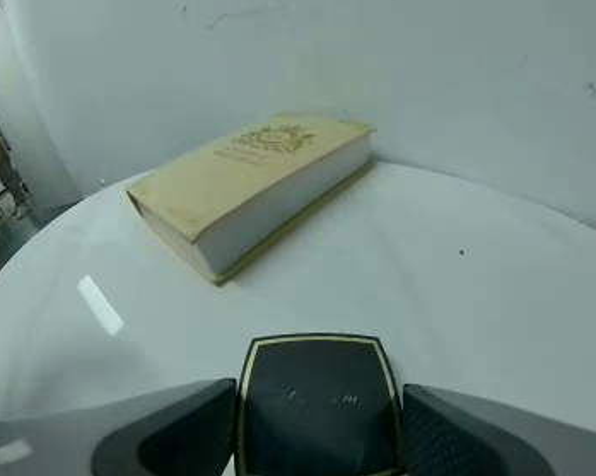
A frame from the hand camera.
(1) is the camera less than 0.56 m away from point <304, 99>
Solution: yes
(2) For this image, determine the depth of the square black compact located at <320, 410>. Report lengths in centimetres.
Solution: 8.1 cm
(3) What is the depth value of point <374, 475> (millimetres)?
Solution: 66 mm
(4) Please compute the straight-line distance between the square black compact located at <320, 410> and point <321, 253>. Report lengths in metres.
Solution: 0.126 m
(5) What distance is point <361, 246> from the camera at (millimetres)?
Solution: 196 mm
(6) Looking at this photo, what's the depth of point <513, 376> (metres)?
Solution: 0.102 m
